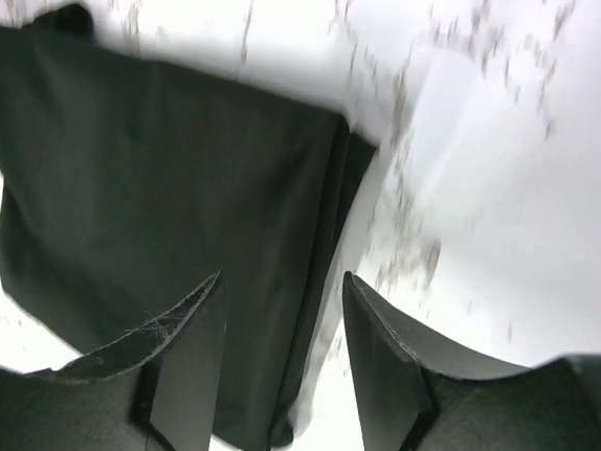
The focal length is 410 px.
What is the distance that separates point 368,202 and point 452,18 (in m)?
0.07

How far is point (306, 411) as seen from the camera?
220 mm

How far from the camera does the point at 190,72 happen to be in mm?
184

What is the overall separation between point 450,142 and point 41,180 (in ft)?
0.77

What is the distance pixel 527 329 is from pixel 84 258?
9.44 inches

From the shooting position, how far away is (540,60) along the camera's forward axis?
0.14m

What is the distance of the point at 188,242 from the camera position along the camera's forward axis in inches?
8.17

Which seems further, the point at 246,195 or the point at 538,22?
the point at 246,195

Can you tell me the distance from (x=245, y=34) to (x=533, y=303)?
164 millimetres

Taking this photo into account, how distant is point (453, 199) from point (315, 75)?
76 millimetres

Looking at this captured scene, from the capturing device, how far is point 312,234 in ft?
0.57

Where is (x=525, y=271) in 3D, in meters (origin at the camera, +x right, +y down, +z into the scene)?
(0.084, 0.017, 0.154)

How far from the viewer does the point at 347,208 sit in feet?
0.58

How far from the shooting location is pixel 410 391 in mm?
68

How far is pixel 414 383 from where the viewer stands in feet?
0.21

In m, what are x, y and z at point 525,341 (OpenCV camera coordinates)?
(0.087, 0.045, 0.160)

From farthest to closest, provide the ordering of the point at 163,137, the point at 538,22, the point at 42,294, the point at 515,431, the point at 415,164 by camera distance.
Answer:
the point at 42,294
the point at 163,137
the point at 415,164
the point at 538,22
the point at 515,431

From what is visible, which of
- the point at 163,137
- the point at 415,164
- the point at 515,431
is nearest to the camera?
the point at 515,431

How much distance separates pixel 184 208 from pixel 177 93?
0.06 m

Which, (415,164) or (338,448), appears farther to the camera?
(338,448)

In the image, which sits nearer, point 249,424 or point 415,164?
point 415,164

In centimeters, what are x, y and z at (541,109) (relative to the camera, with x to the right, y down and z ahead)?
(8.2, -3.9, 14.0)

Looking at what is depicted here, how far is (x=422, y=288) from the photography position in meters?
0.17
